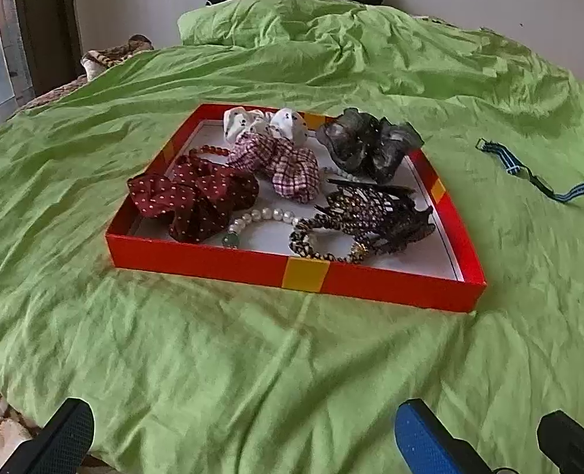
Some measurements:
**Question:** Which is closest to the camera between the white spotted scrunchie seen at x=265, y=121 and the dark red dotted scrunchie seen at x=189, y=195? Reply in plain English.
**Answer:** The dark red dotted scrunchie, I think.

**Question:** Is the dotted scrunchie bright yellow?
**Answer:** No, the dotted scrunchie is dark red with light dots.

**Question:** What's the z-distance of the grey scrunchie seen at x=370, y=140 from the camera? Reply in plain English.
**Answer:** Somewhere near 34.2 cm.

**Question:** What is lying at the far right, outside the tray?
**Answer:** A blue striped strap

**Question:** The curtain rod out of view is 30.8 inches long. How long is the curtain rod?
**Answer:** 30.8 inches

**Question:** Less than 37 cm between the lens and the green sheet seen at x=260, y=350? Write 1 for yes and 0 for no.
**Answer:** 1

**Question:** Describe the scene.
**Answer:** A shallow red-rimmed tray holding several scrunchies, beaded bracelets and a black hair clip-like accessory sits on a rumpled green sheet. A blue striped strap lies off to the right. Dark gripper parts show along the bottom edge.

